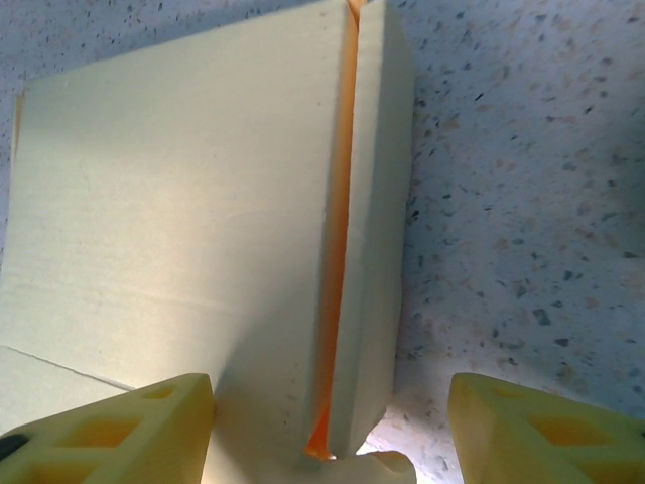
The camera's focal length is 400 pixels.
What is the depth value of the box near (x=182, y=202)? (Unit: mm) About 108 mm.
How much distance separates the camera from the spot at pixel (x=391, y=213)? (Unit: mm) Depth: 103 mm.
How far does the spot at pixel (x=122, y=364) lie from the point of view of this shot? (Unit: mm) 116 mm, roughly.
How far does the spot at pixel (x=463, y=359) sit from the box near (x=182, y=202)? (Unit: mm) Looks like 91 mm.
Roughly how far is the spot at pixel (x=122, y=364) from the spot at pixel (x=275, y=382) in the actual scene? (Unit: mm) Just about 56 mm.
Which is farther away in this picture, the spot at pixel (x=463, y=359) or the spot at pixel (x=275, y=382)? The spot at pixel (x=463, y=359) is farther.
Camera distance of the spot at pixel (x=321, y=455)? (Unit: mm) I'd say 87 mm.
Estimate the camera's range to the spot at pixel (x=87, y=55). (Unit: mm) Estimated at 204 mm.
